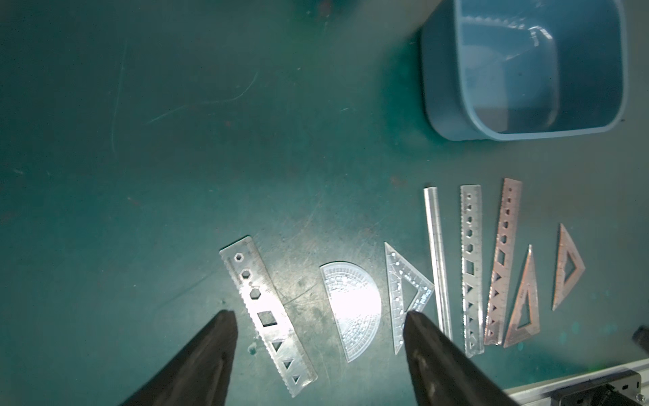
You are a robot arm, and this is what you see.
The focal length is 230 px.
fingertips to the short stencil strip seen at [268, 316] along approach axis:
9.0 cm
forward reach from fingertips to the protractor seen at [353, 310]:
10.8 cm
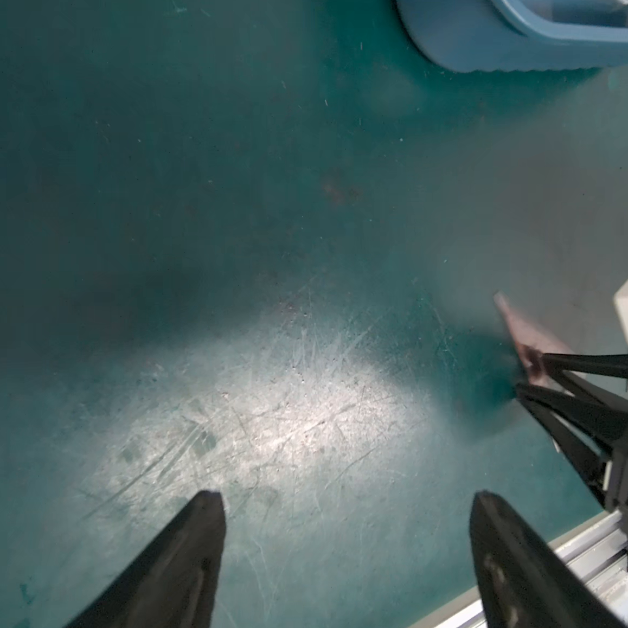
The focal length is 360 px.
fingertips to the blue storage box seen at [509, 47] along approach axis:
15.0 cm
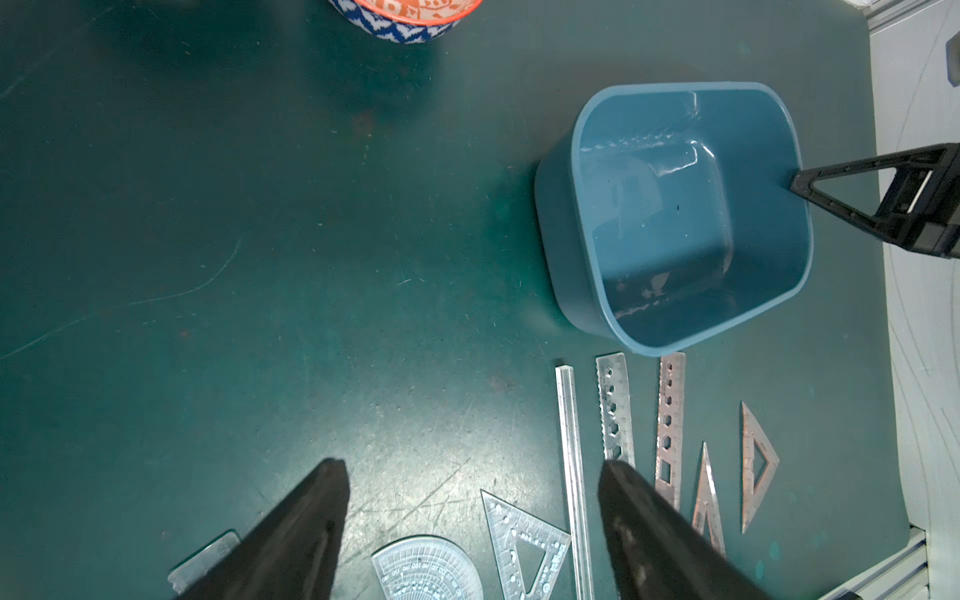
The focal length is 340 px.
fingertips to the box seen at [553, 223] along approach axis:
16.1 cm
